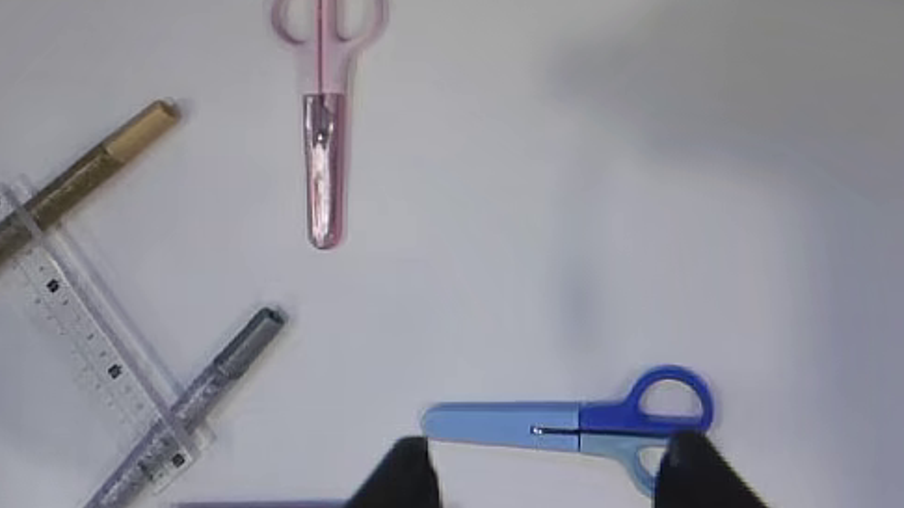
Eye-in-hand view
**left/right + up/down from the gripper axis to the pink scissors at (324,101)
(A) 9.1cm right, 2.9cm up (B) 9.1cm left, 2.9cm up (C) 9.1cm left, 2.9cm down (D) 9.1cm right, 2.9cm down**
(C)

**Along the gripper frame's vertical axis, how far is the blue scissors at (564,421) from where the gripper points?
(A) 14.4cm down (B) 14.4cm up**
(A)

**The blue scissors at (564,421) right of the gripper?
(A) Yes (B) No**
(A)

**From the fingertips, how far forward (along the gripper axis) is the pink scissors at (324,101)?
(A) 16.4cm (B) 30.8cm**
(B)

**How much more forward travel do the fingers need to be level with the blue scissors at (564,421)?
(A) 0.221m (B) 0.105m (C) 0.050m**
(A)

